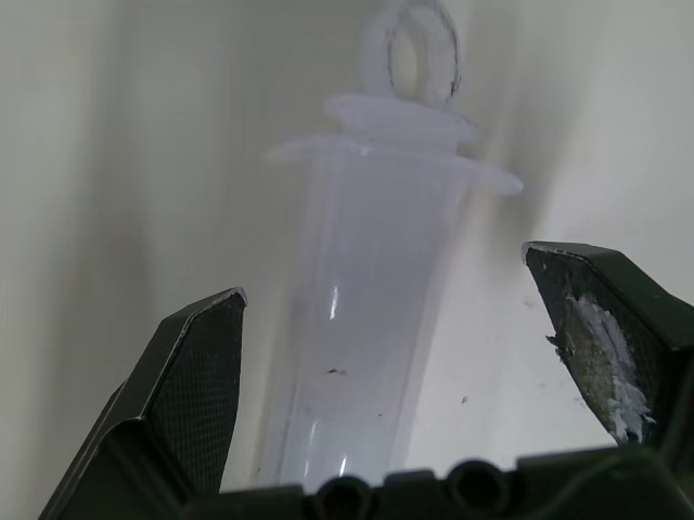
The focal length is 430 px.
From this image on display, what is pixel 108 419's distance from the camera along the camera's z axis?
6.0 cm

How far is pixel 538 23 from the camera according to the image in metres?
0.109

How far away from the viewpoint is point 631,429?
2.62 inches

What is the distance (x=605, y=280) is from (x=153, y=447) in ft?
0.252

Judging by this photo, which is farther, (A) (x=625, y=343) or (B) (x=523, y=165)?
(B) (x=523, y=165)

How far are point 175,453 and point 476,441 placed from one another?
86 millimetres

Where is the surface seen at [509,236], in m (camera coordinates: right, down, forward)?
(0.041, -0.006, 0.106)

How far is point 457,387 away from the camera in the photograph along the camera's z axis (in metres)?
0.118

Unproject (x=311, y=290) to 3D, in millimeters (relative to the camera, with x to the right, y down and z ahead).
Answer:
(-7, 7, 100)

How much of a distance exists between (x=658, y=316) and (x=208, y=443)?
0.073 metres

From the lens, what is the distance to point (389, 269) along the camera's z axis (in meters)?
0.100

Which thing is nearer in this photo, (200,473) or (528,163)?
(200,473)

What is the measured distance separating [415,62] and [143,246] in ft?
0.281

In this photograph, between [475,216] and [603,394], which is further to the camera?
[475,216]

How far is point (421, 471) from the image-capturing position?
60mm

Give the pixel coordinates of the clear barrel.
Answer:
(369, 326)

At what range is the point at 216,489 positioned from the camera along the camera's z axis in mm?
72

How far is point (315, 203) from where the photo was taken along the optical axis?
0.103 metres
